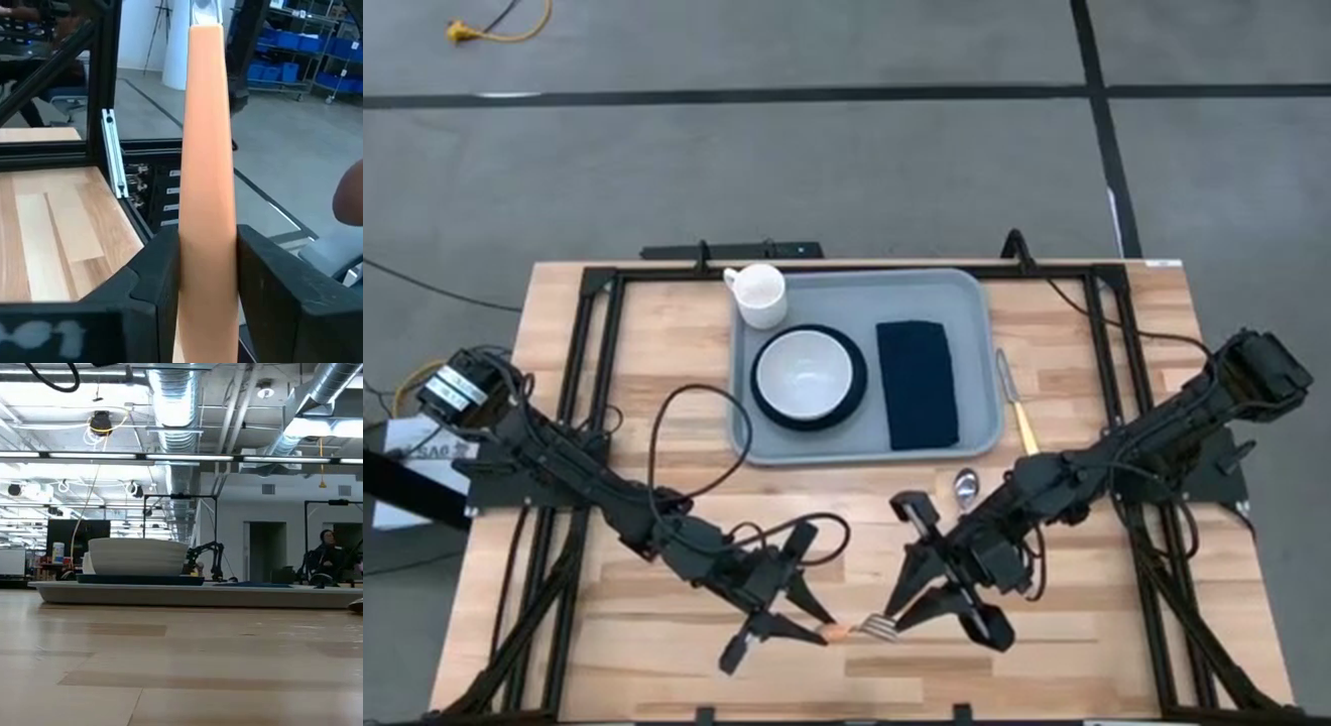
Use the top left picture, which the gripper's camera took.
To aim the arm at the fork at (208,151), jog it 0.1 cm left and 2.9 cm up.
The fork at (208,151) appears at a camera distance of 10.7 cm.
